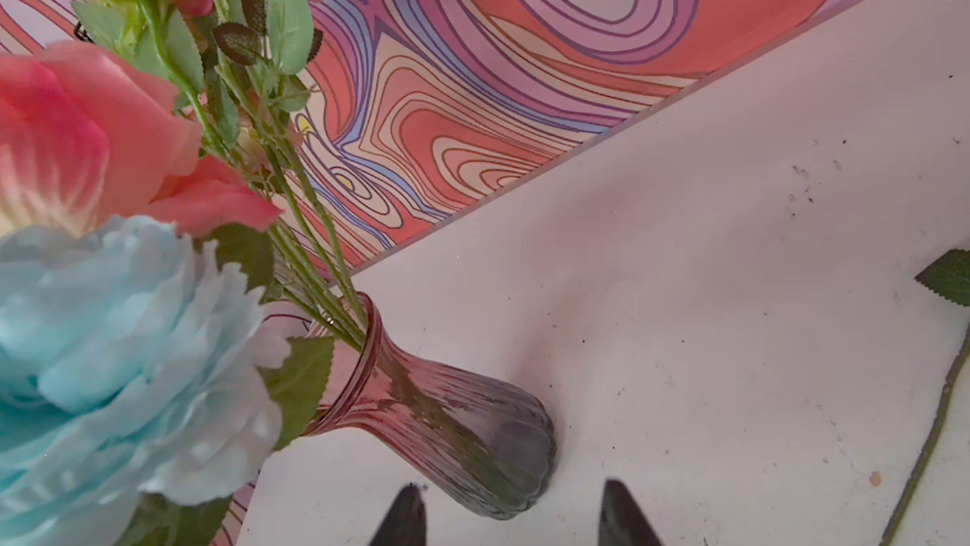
1. If the arm carries something sideways from the pale blue rose located at column 54, row 382 to the vase, which direction does it move across the picture, right or left? Return JSON.
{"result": "right"}
2. A robot reported the vase as the less distant object compared with the pale blue rose located at column 54, row 382. Was that report accurate? Return JSON.
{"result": "no"}
3. Wiping the photo from its left edge toward its right edge, which gets reached sooner, the pale blue rose located at column 54, row 382 or the vase? Return JSON.
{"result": "the pale blue rose"}
4. Imagine walking toward the camera from a point far beyond both objects along its line of sight. Which would you reach second, the pale blue rose located at column 54, row 382 or the vase? Return JSON.
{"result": "the pale blue rose"}
